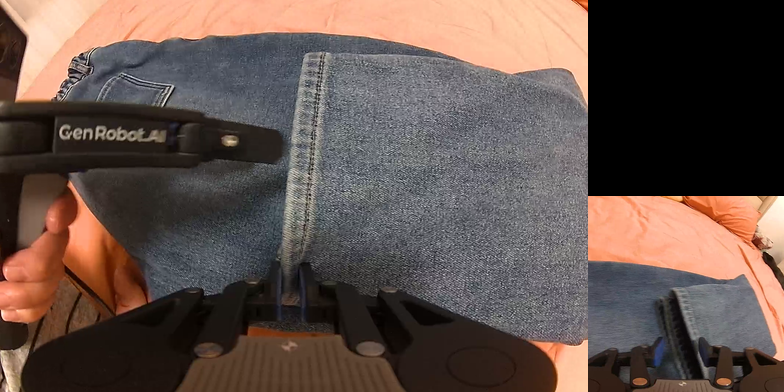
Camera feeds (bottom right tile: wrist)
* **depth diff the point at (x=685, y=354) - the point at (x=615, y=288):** -1.0 inches
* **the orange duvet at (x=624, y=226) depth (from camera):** 12.4 inches
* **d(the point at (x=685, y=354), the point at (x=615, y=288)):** 4.8 inches
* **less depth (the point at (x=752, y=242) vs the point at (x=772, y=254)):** the point at (x=752, y=242)
